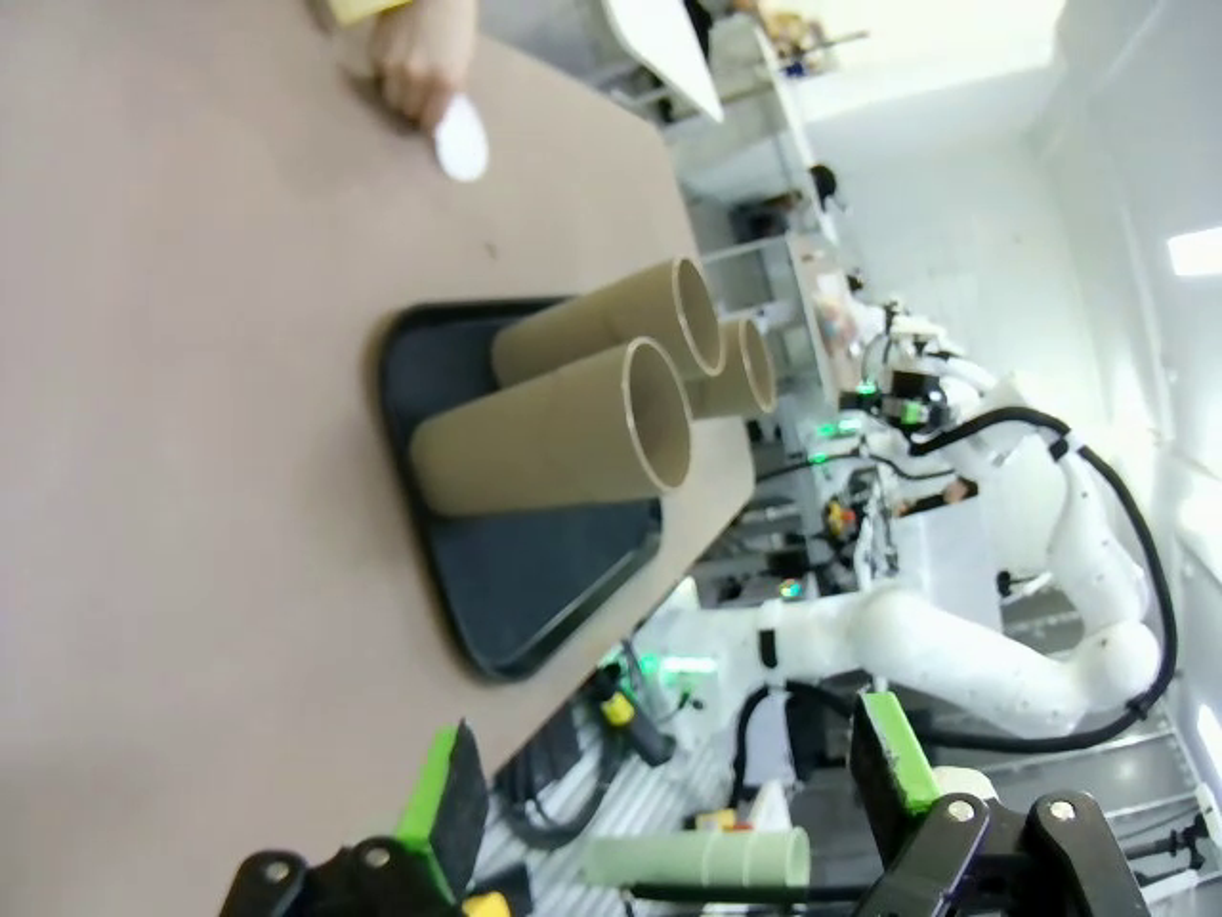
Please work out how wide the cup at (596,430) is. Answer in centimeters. 7.1 centimeters
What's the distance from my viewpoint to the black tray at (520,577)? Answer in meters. 0.500 meters
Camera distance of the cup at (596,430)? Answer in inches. 13.6 inches
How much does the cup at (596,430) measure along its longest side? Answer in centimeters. 16.8 centimeters
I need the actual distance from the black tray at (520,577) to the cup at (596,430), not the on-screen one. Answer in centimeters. 19.3 centimeters
